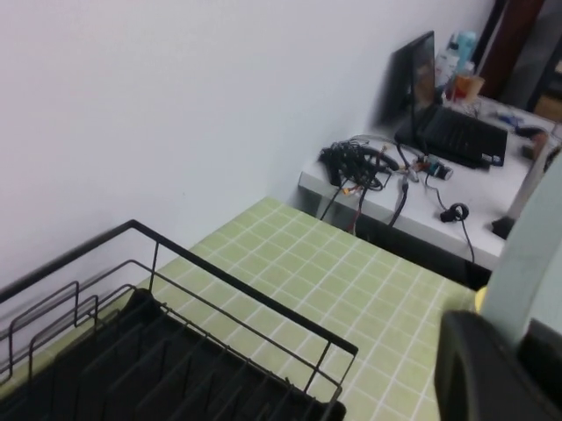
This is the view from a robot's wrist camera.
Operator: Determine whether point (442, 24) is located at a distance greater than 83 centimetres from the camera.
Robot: Yes
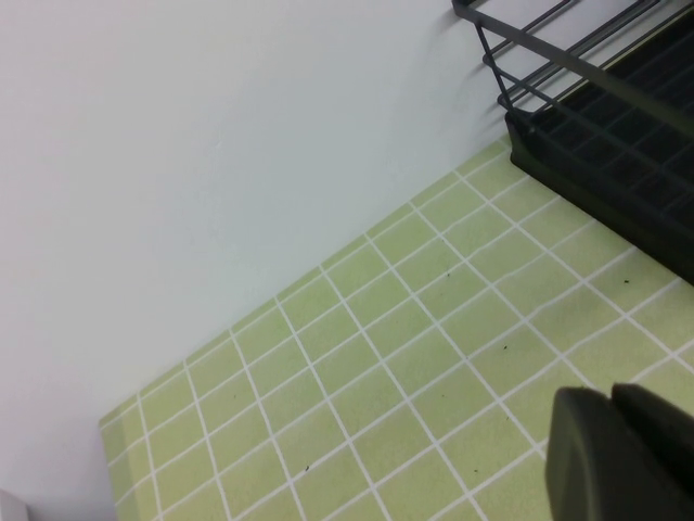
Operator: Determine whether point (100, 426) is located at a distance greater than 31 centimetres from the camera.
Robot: Yes
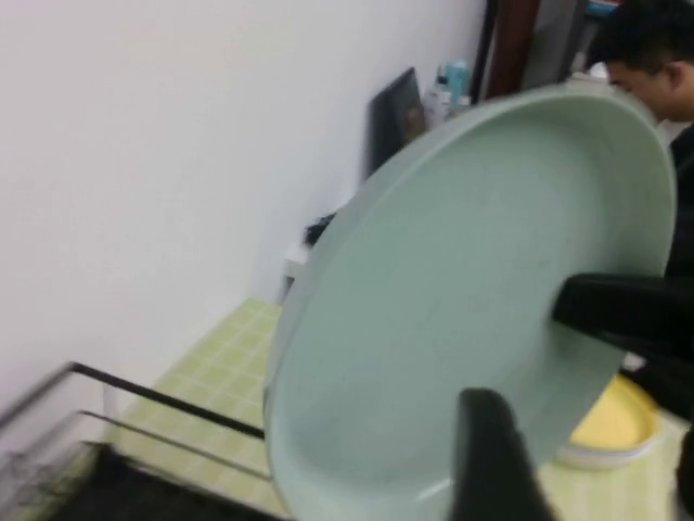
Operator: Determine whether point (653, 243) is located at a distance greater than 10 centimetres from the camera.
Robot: Yes
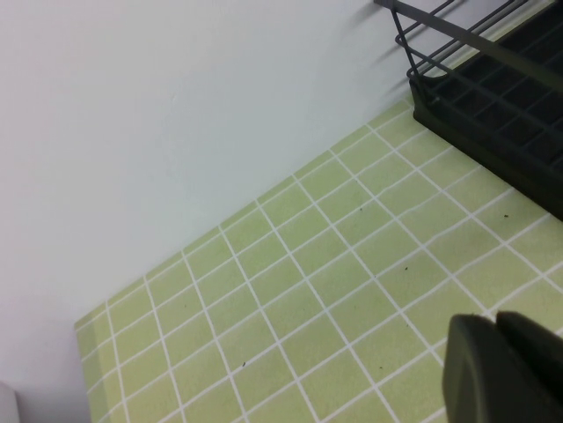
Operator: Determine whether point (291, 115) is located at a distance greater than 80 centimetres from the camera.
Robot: No
